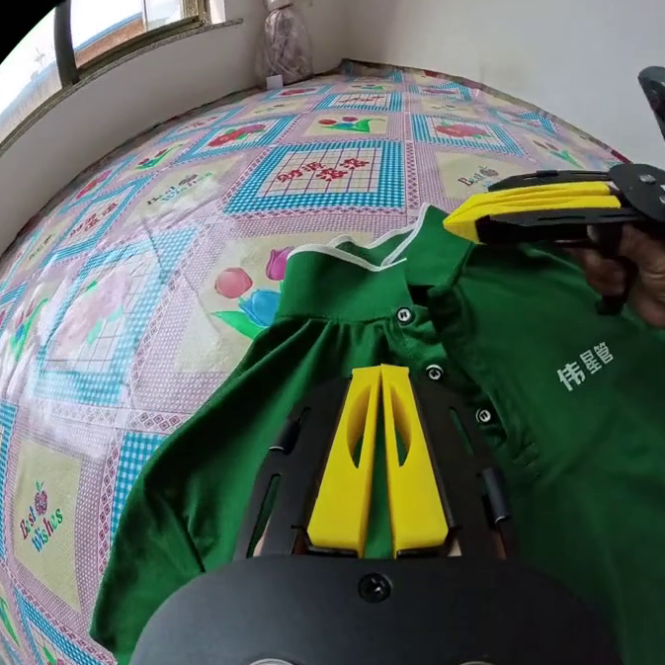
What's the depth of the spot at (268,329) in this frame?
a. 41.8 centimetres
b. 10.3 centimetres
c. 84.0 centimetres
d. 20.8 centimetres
d
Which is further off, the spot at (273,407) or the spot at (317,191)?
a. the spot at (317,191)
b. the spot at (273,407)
a
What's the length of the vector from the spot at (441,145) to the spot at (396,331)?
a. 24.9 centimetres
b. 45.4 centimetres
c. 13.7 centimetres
b
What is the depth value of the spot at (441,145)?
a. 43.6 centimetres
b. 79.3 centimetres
a
